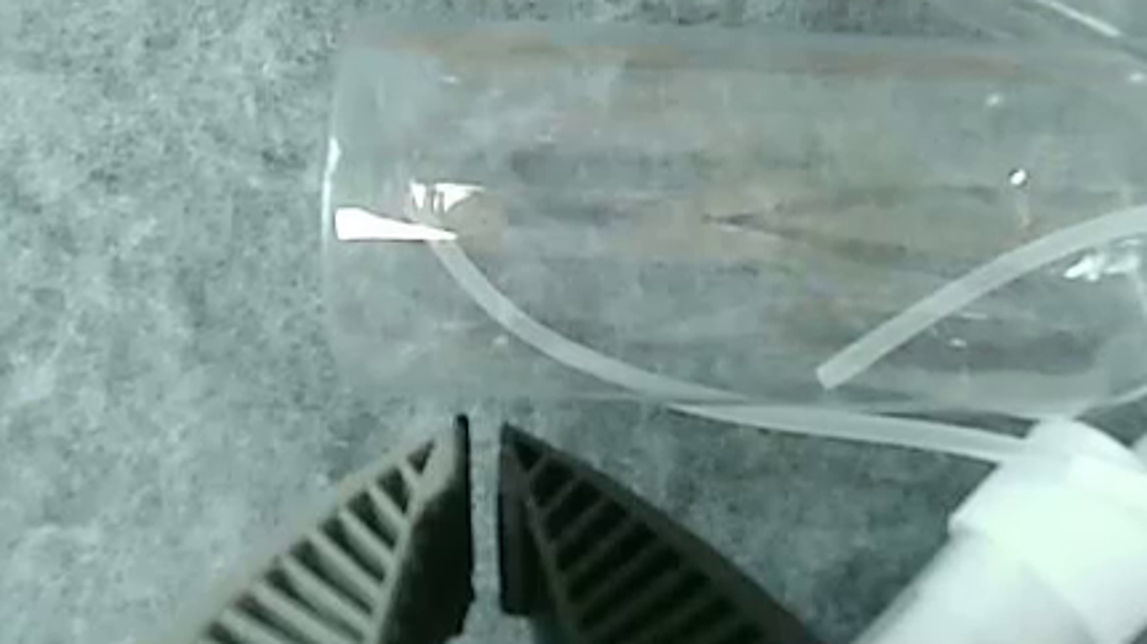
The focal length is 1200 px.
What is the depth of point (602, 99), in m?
0.155
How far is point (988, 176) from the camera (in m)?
0.146
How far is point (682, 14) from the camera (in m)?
0.163
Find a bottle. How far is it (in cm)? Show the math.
Position in the image: (602, 208)
Endpoints: (846, 401), (860, 37)
Span in pixels = sqrt((860 - 846)^2 + (401 - 37)^2) = 364 px
Actual span ≈ 4.7 cm
Depth = focal length * actual span / span in pixels = 1200 * 4.7 / 364 = 15.5 cm
